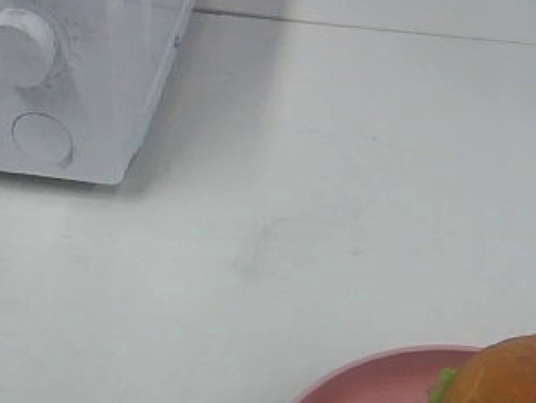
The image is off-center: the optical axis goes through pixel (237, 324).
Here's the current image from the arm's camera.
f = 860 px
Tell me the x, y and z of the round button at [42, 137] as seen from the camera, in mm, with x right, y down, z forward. (-115, -108, 511)
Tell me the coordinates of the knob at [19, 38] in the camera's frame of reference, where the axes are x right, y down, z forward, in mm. (-112, -144, 445)
